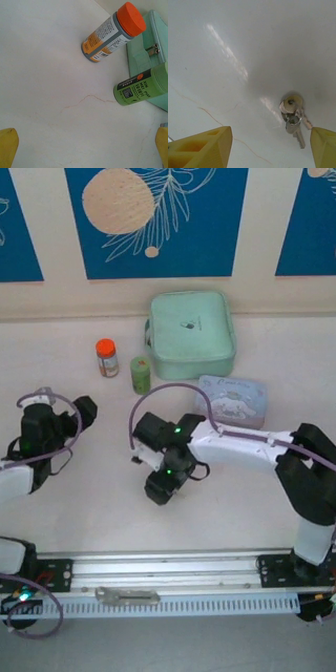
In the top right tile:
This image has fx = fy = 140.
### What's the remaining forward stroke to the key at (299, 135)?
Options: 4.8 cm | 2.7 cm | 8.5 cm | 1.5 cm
2.7 cm

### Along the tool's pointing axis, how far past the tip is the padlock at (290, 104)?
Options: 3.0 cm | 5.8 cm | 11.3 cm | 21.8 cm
3.0 cm

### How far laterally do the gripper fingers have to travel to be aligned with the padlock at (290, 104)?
right: 1.7 cm

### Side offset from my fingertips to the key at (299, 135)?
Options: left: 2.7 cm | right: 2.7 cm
right: 2.7 cm

